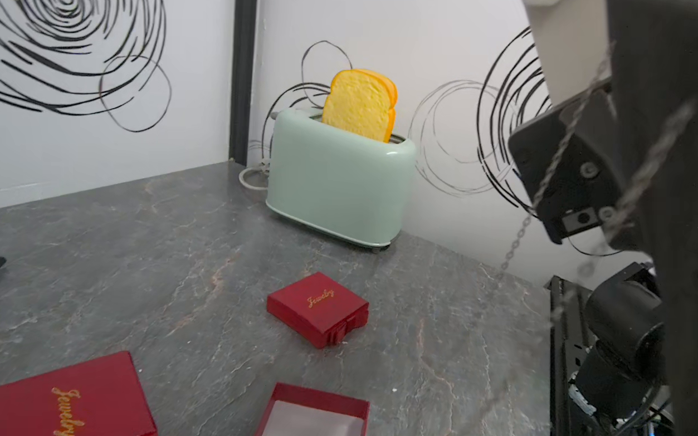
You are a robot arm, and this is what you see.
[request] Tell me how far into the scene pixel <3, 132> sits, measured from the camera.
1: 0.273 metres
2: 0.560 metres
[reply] 2
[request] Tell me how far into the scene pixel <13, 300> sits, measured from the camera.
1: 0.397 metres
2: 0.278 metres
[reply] 1
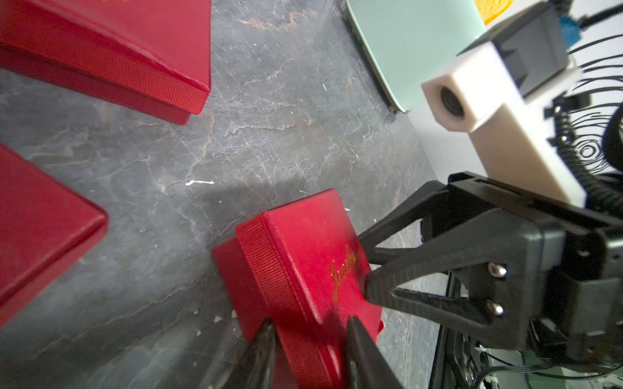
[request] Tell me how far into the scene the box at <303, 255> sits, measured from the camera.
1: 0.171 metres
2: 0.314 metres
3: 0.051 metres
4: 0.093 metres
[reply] 4
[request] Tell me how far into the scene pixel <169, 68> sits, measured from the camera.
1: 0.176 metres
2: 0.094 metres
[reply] 2
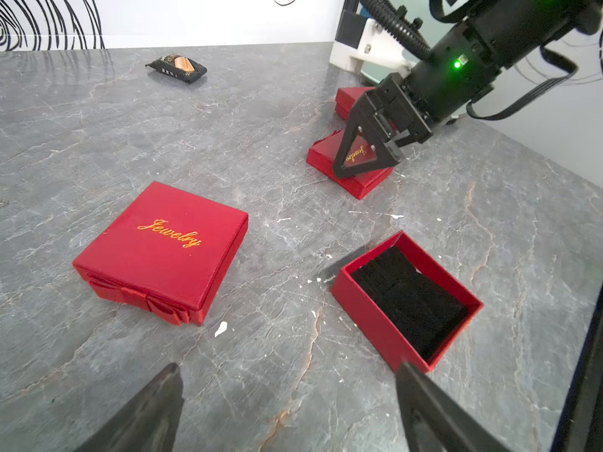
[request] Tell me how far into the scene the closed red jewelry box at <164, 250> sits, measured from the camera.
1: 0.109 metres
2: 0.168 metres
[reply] 2
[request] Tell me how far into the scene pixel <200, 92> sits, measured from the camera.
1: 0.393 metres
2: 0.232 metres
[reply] 1
